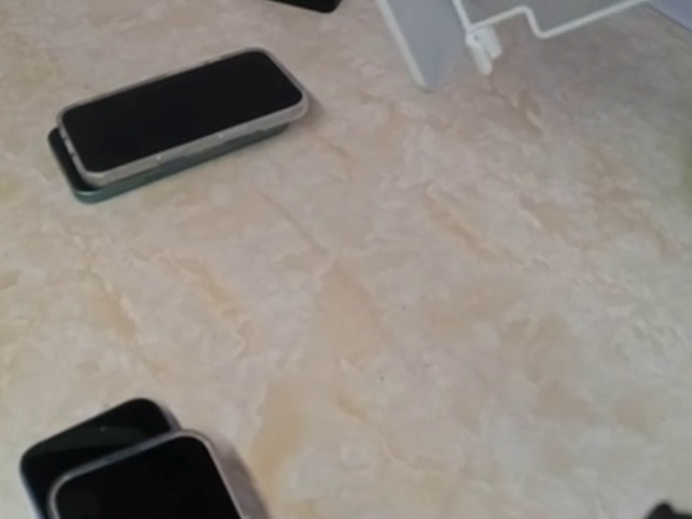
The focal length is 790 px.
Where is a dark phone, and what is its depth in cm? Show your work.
Pixel: (139, 420)
Edges: (29, 496), (151, 401)
Apparent span = √((151 - 29)² + (496 - 401)²) = 155 px
Physical span ≈ 6.9 cm
Distance = focal length × physical span / apparent span = 790 × 6.9 / 155 = 35.2 cm
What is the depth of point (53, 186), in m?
0.469
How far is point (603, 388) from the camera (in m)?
0.375
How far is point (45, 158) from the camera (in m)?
0.486
